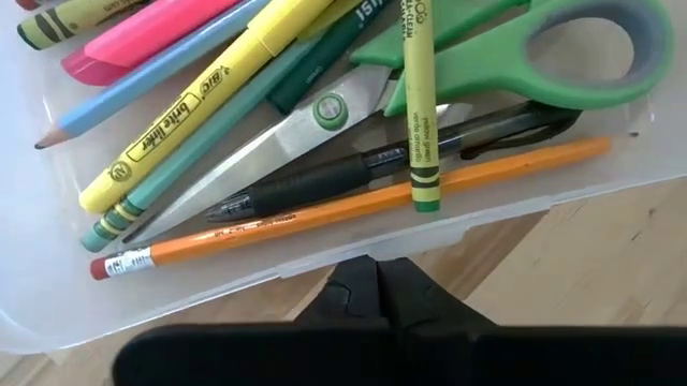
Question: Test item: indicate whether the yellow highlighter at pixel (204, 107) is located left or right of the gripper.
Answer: left

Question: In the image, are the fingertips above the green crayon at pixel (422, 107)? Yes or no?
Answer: no

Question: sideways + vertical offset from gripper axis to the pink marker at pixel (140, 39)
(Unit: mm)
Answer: 72 millimeters to the left, then 64 millimeters up

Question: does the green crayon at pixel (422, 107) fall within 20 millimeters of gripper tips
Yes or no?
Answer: no

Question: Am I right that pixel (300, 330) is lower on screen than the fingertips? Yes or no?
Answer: yes

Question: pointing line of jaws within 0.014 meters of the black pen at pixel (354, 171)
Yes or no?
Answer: no

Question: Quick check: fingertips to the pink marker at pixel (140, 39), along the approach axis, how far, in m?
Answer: 0.016 meters

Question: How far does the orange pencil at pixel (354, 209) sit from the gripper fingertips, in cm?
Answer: 1.6 centimeters

